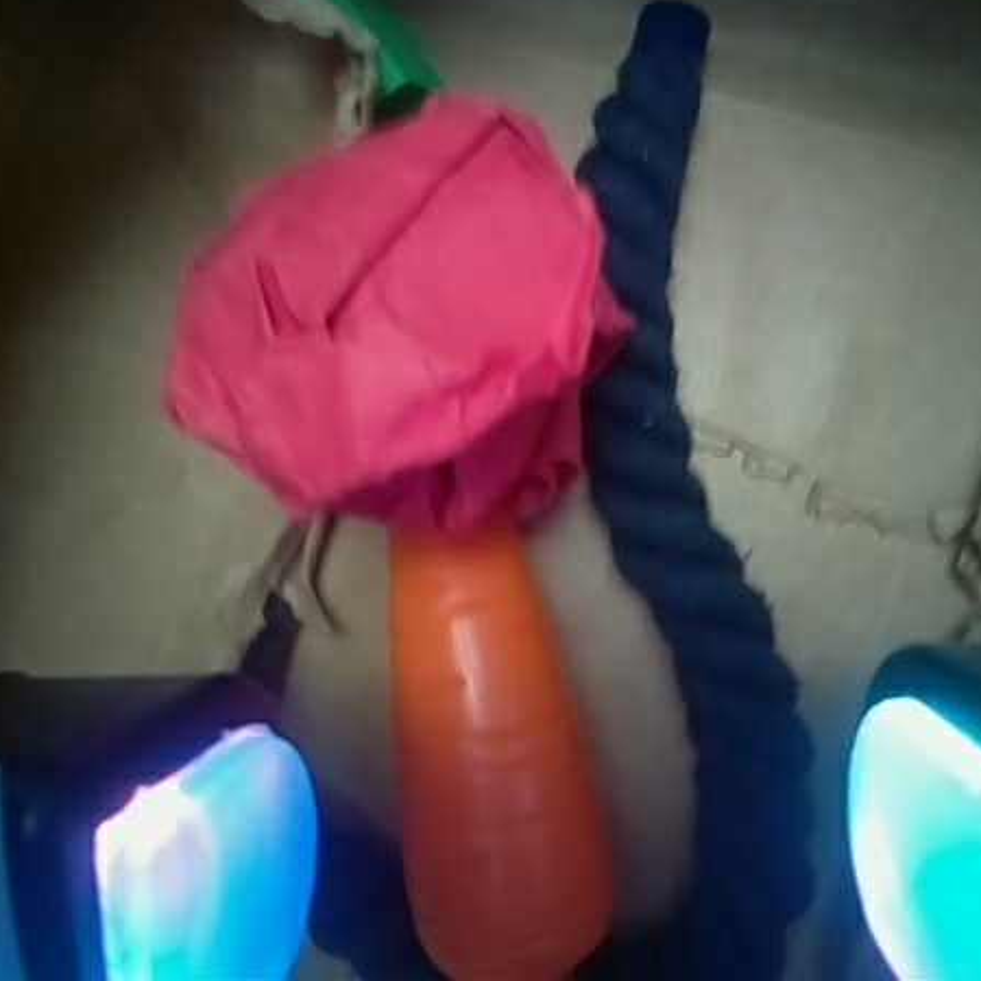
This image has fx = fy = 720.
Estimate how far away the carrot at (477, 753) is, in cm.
9.7
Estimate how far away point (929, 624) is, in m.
0.114
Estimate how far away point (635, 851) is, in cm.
11.4
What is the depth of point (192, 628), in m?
0.115
